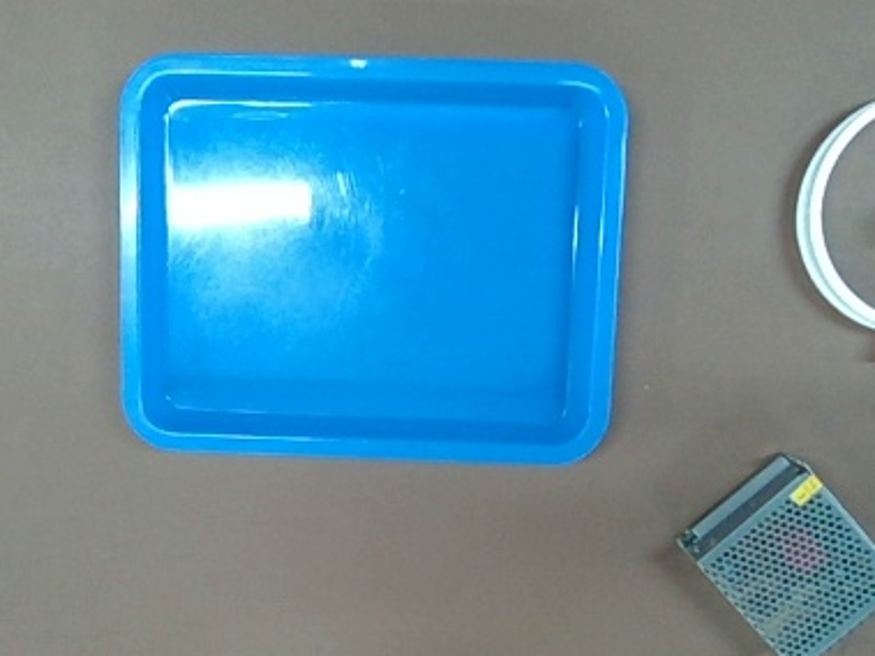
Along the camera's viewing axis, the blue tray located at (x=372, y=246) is 62.6 cm out.
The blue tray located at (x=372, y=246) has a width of 33.4 cm.
